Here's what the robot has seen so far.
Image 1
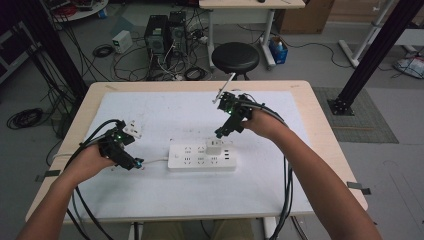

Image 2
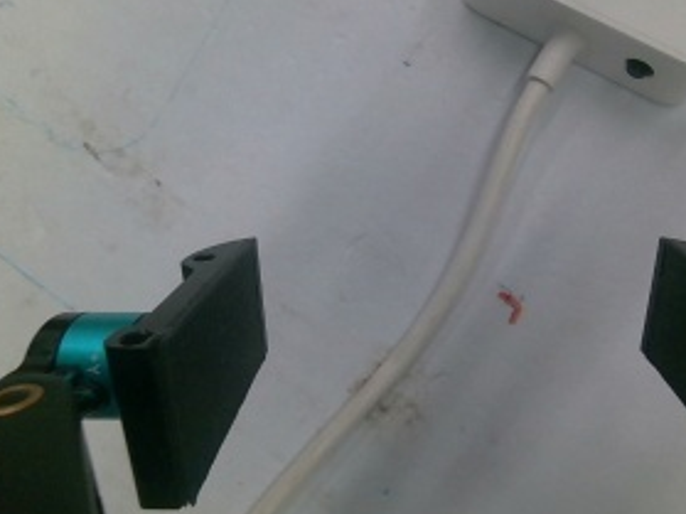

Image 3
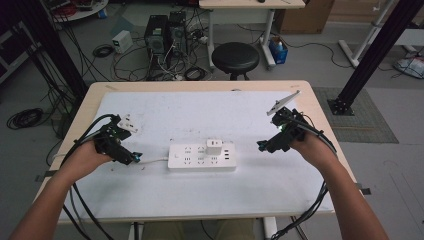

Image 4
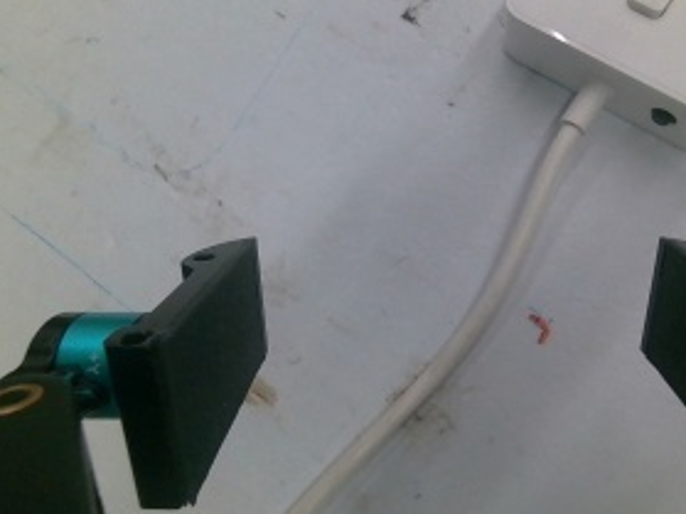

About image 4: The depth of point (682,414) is 167 millimeters.
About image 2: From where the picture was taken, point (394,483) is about 178 millimeters away.
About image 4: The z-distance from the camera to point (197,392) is 84 millimeters.
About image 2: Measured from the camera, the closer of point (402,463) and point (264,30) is point (402,463).
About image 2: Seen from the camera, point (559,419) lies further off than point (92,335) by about 78 millimeters.
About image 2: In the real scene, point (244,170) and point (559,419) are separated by 141 millimeters, point to point.
